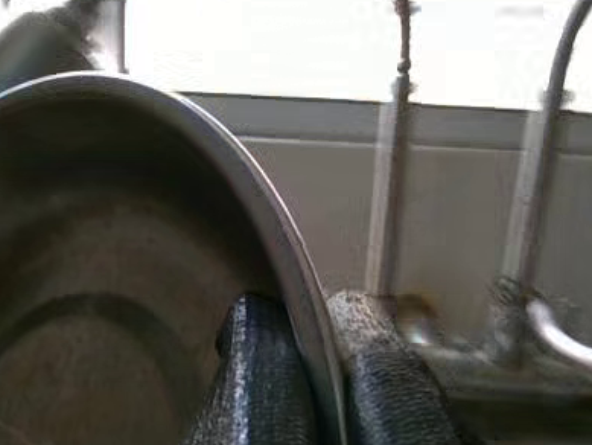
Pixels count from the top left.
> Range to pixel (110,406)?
The depth is 13.8 cm.
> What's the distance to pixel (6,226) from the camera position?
The depth is 16.1 cm.
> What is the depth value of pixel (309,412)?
Pixel (309,412) sits about 6.9 cm away.
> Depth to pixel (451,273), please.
That's 45.5 cm.
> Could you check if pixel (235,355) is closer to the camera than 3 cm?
No
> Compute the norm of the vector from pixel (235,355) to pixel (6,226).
roughly 11.1 cm
